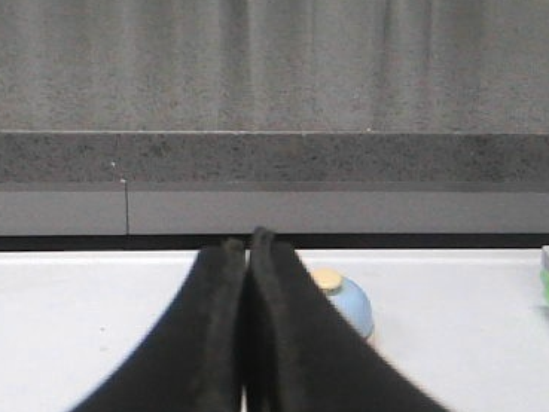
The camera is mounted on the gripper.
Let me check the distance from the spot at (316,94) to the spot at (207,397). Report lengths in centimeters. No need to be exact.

Around 53 centimeters.

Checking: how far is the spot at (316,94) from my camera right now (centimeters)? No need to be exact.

Around 59 centimeters.

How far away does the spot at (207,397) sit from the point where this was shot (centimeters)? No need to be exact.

Around 8 centimeters.

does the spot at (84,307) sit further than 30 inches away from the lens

No.

